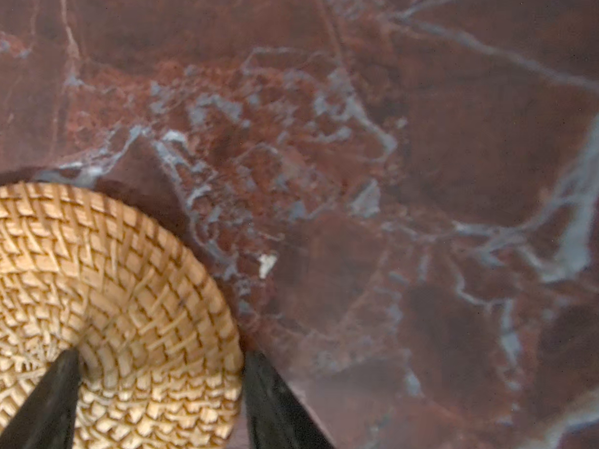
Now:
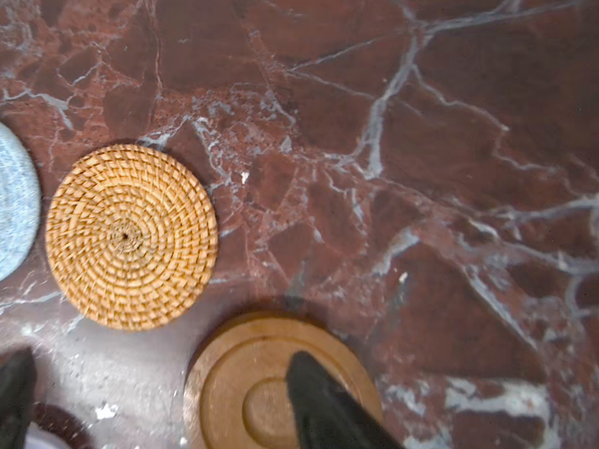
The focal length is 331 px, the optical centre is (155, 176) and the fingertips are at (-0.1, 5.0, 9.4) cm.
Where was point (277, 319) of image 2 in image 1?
out of view
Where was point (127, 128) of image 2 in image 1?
[9, 152]
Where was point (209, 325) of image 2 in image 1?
out of view
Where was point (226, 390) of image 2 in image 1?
out of view
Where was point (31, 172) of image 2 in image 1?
out of view
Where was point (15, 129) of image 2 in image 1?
out of view
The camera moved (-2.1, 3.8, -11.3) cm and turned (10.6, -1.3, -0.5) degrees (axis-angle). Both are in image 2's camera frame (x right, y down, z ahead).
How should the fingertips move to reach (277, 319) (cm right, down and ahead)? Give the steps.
Same point in image 1: out of view, so can't triangulate
Estimated depth ≈ 18.5 cm
Right of the camera ≈ 6.8 cm
Down from the camera ≈ 7.5 cm
From the fingertips = (right, down, depth) - fingertips = (6.8, 7.5, 18.5) - (-0.1, 5.0, 9.4) = (6.9, 2.5, 9.1) cm
Would closing now pinch that exact spot? no
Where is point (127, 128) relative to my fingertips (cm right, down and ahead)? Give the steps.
Same point in image 1: (9, 152)
Lens distortion: small
Without the rotation = (9, 152) rotated by (-10.6, 1.3, 0.5) degrees = (17, 212)
Parallax in x = 17 - 127 = -110 px
Pixels from centre = 17 - 155 = -138 px
Depth = (focal length × move right - pixels from centre × move ahead) / parallax = (331 × (-2.1) - (-138) × (-11.3)) / (-110) = (-695.1 - 1559.4) / (-110) = -2254.5 / (-110) = 20.5 cm
Right of the camera ≈ -1.8 cm
Down from the camera ≈ -2.8 cm
From the fingertips = (right, down, depth) - fingertips = (-1.8, -2.8, 20.5) - (-0.1, 5.0, 9.4) = (-1.7, -7.8, 11.1) cm
Would closing now pinch that exact spot? no
